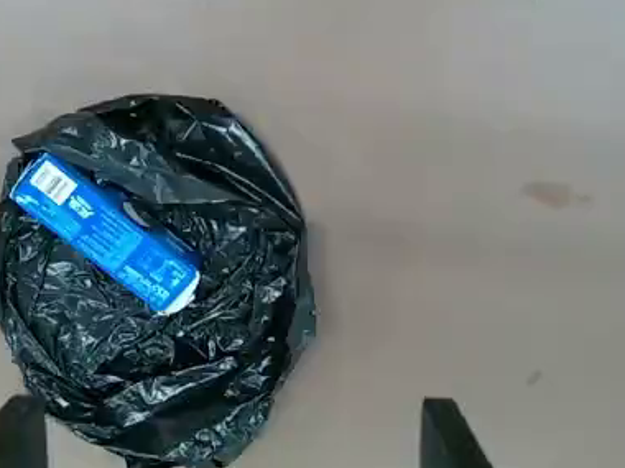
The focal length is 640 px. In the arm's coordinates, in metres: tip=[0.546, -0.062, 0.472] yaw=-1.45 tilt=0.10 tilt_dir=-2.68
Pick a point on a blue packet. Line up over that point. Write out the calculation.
Blue packet: at (104, 234)
Where the gripper would land: (253, 148)
Gap right in the image ~ -0.134 m
Gap up in the image ~ -0.072 m
Image right, in the arm's axes = (cos(yaw), sin(yaw)) = (cos(-1.45), sin(-1.45)) = (0.121, -0.993)
Image up, in the arm's axes = (-sin(yaw), cos(yaw)) = (0.993, 0.121)
Move = gap right * image right + gap up * image up = -0.134 * (0.121, -0.993) + (-0.072) * (0.993, 0.121) = (-0.088, 0.124) m
New position = tip + move = (0.546, -0.062) + (-0.088, 0.124) = (0.458, 0.062) m
Distance to move = sqrt((-0.088)**2 + 0.124**2) = 0.152 m
Lined up already (within 0.02 m)? 0.152 >= 0.02, so no
